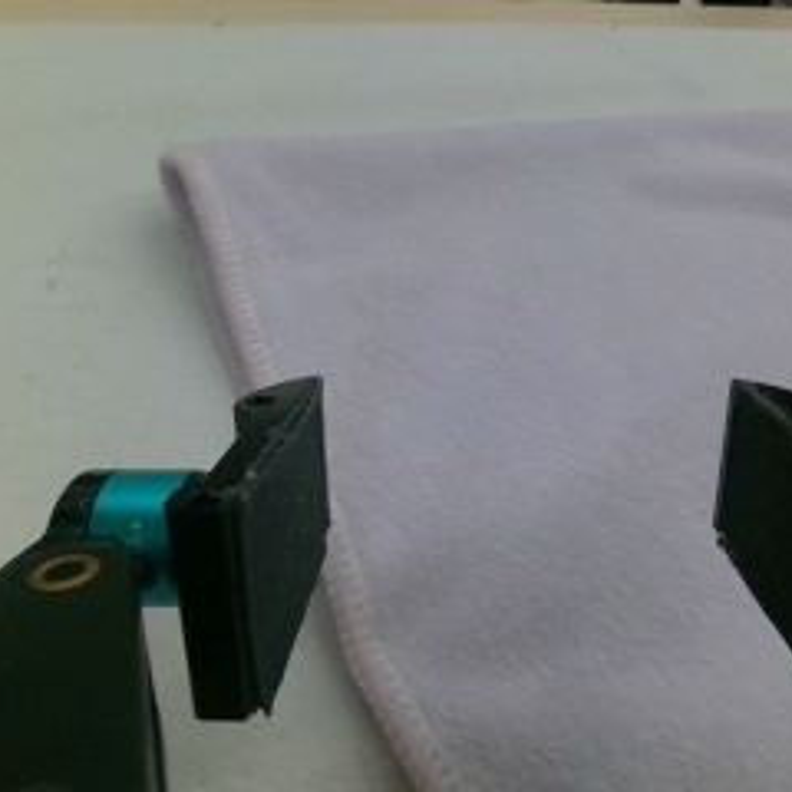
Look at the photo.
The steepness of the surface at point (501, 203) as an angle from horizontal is 0 degrees.
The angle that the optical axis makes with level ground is 49 degrees.
